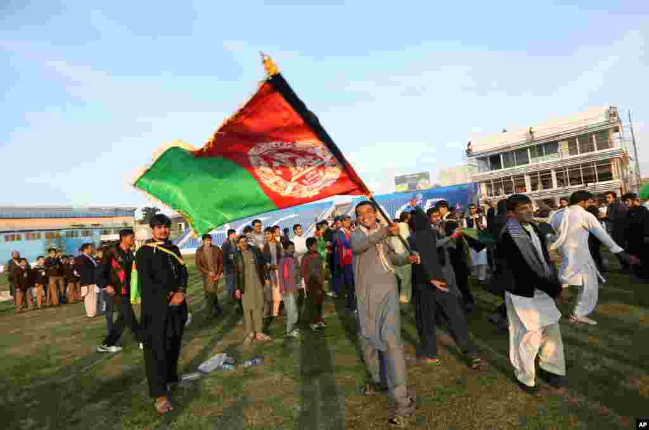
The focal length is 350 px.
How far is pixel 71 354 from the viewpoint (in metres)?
6.43

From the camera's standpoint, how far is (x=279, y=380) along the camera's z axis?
14.2ft

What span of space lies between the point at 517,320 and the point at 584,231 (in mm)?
2405

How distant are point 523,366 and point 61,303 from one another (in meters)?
16.1

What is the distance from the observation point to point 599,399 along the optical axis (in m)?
3.17

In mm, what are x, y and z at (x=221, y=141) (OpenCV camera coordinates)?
(-1120, -803, 3820)

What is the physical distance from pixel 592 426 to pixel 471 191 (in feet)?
121

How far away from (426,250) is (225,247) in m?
6.85

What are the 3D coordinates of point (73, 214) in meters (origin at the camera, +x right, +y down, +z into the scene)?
(-51.71, -0.07, 72.31)

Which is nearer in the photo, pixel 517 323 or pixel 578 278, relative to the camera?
pixel 517 323

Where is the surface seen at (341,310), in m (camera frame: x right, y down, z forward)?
(0.39, 2.14, 7.87)

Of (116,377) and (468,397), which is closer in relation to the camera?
(468,397)

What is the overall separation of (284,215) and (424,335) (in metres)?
27.0

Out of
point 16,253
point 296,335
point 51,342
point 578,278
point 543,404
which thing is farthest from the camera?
point 16,253

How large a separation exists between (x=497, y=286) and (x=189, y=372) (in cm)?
420

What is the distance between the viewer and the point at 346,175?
4.17 metres

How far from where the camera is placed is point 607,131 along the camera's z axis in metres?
34.8

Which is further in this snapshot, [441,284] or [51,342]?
[51,342]

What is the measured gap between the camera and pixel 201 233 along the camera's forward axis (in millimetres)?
4660

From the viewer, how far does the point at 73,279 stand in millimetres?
13539

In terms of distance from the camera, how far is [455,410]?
322 cm

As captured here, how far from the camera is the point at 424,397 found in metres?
3.53

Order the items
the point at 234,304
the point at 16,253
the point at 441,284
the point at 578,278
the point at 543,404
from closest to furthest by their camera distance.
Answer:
the point at 543,404 < the point at 441,284 < the point at 578,278 < the point at 234,304 < the point at 16,253
